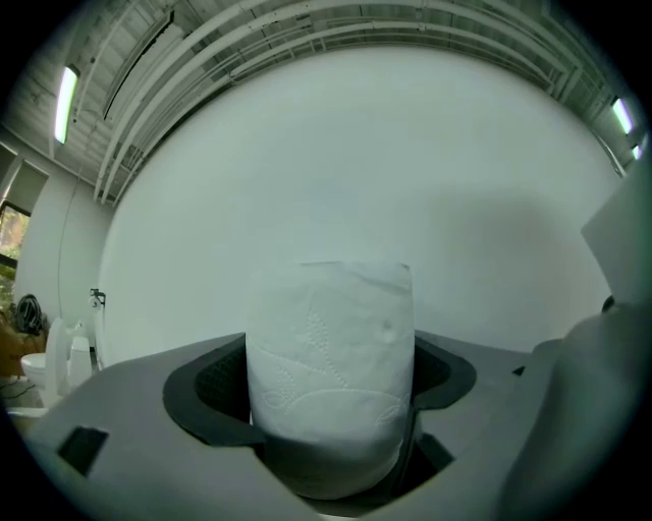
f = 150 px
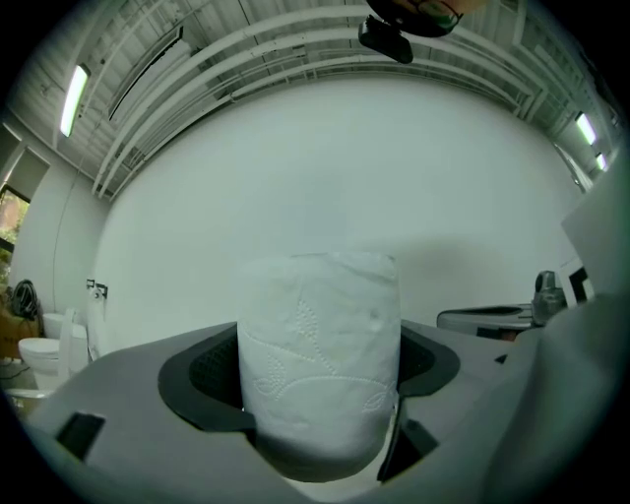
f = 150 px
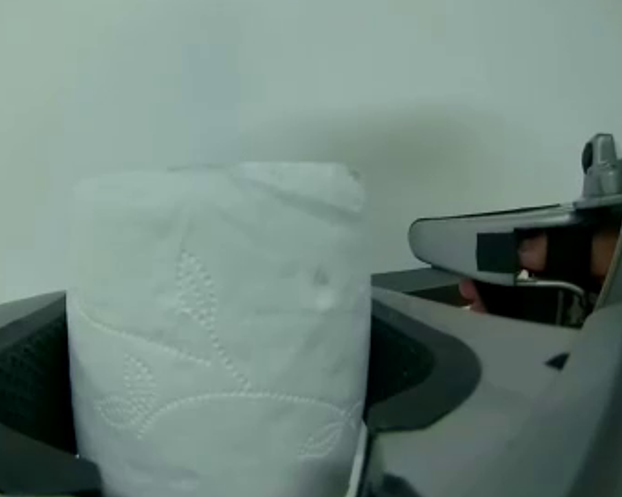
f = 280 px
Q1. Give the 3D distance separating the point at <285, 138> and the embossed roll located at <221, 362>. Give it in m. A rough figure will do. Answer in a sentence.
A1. The segment joining the point at <285, 138> and the embossed roll located at <221, 362> has a length of 0.28 m.

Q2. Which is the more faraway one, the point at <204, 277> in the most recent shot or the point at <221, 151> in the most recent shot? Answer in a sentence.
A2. In terms of distance to the camera, between the point at <204, 277> in the most recent shot and the point at <221, 151> in the most recent shot the larger belongs to the point at <221, 151> in the most recent shot.

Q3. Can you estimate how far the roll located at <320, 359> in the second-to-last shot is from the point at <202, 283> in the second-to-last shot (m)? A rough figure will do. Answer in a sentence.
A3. From the point at <202, 283> in the second-to-last shot to the roll located at <320, 359> in the second-to-last shot it is 0.43 m.

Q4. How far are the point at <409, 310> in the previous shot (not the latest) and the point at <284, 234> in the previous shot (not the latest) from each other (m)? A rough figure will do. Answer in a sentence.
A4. As the crow flies, the point at <409, 310> in the previous shot (not the latest) to the point at <284, 234> in the previous shot (not the latest) is 0.31 m.

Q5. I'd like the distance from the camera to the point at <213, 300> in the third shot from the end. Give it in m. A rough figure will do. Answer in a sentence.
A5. The estimated depth of the point at <213, 300> in the third shot from the end from the camera is 0.19 m.

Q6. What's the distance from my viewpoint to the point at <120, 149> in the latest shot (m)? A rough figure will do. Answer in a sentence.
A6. The distance from the camera to the point at <120, 149> in the latest shot comes out to 0.28 m.

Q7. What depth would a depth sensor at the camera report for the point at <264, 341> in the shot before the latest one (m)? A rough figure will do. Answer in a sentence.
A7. The picture puts the point at <264, 341> in the shot before the latest one at a depth of 0.07 m.

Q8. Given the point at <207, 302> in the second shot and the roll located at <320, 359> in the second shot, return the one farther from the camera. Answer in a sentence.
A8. Checking the point at <207, 302> in the second shot against the roll located at <320, 359> in the second shot, the farther from the camera turns out to be the point at <207, 302> in the second shot.

